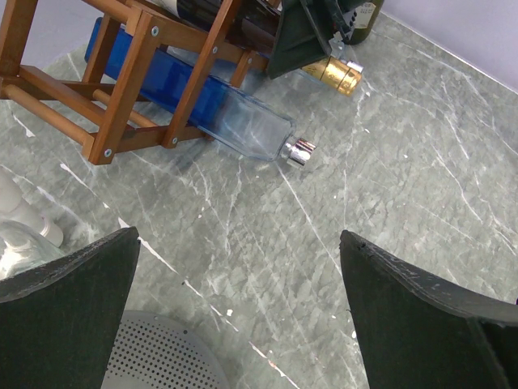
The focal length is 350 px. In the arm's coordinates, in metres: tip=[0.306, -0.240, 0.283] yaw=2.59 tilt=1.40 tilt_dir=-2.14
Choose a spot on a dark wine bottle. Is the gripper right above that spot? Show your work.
Dark wine bottle: pixel (256, 20)
Spot straight below the gripper: (227, 333)
Offset right in the image: about 0.016 m
Offset up in the image: about 0.301 m
Image right, in the arm's axes = (cos(yaw), sin(yaw)) = (cos(2.59), sin(2.59)) = (-0.852, 0.524)
Image up, in the arm's axes = (-sin(yaw), cos(yaw)) = (-0.524, -0.852)
Move = offset right * image right + offset up * image up = 0.016 * (-0.852, 0.524) + 0.301 * (-0.524, -0.852) = (-0.171, -0.248) m
Goal = tip + move = (0.306, -0.240) + (-0.171, -0.248) = (0.135, -0.488) m
Length of the move = sqrt((-0.171)^2 + (-0.248)^2) = 0.301 m
Lined up (within 0.02 m)? 0.301 >= 0.02, so no
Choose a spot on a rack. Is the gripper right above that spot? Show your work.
Rack: pixel (18, 83)
Spot straight below the gripper: (227, 333)
Offset right in the image: about -0.200 m
Offset up in the image: about 0.181 m
Image right, in the arm's axes = (cos(yaw), sin(yaw)) = (cos(2.59), sin(2.59)) = (-0.852, 0.524)
Image up, in the arm's axes = (-sin(yaw), cos(yaw)) = (-0.524, -0.852)
Move = offset right * image right + offset up * image up = -0.200 * (-0.852, 0.524) + 0.181 * (-0.524, -0.852) = (0.076, -0.259) m
Goal = tip + move = (0.306, -0.240) + (0.076, -0.259) = (0.382, -0.499) m
Length of the move = sqrt(0.076^2 + (-0.259)^2) = 0.270 m
Lined up (within 0.02 m)? 0.270 >= 0.02, so no
